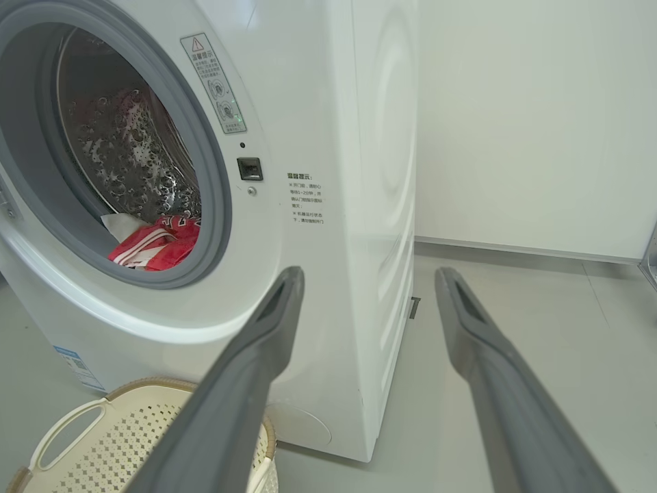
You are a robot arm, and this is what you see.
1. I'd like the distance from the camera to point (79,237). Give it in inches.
18.1 inches
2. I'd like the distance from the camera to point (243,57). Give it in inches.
10.0 inches
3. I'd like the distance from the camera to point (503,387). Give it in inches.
2.6 inches
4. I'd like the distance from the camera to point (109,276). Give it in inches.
18.2 inches
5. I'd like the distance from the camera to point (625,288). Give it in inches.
30.2 inches
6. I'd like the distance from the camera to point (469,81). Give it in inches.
28.7 inches
